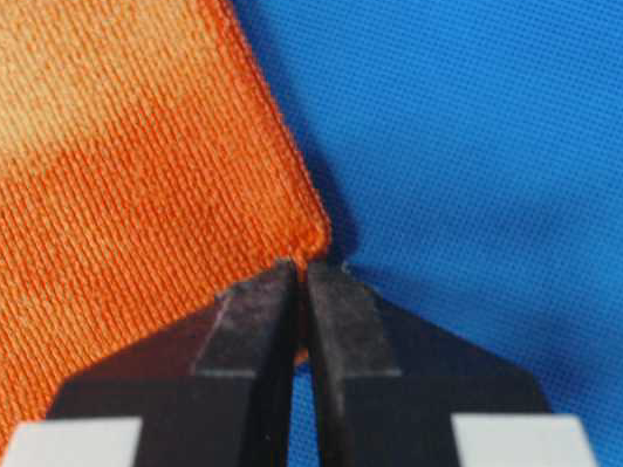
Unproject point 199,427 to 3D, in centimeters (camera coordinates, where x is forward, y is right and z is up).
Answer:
(7.7, -1.1, -2.0)

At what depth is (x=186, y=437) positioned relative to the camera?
7.6 centimetres

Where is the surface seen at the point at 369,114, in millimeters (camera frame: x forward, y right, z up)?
(174, 13, 27)

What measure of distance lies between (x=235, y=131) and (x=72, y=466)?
0.10 metres

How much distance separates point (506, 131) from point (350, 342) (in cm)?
9.0

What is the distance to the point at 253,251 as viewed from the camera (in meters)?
0.16

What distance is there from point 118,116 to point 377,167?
0.194 ft

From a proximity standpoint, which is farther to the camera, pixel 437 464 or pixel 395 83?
pixel 395 83

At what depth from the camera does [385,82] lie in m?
0.17

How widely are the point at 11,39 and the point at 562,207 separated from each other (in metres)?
0.13

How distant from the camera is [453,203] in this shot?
17.3 centimetres

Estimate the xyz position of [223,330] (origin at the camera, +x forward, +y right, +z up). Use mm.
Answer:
(107, -12, -14)

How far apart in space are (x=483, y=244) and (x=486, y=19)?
0.167 ft

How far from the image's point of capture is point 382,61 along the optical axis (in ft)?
0.57

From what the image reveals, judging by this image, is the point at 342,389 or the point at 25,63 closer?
the point at 342,389

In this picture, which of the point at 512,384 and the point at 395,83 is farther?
the point at 395,83

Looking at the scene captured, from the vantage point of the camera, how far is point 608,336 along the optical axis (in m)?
0.17

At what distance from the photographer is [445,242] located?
0.564ft

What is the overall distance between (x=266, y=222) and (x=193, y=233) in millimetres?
16

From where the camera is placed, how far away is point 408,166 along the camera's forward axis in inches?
6.81

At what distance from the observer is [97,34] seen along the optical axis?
17.3cm
